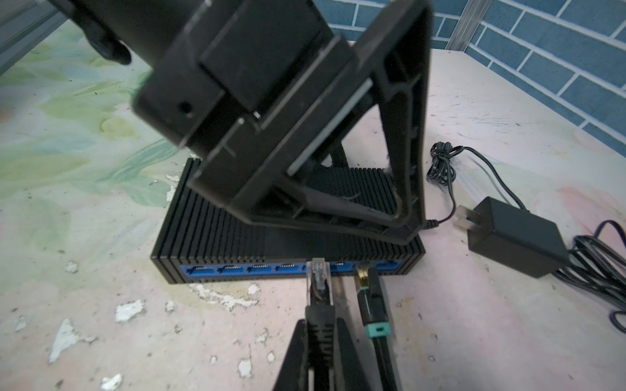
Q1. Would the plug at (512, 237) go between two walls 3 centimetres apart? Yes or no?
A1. no

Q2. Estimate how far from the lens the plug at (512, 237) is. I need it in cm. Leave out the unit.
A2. 14.5

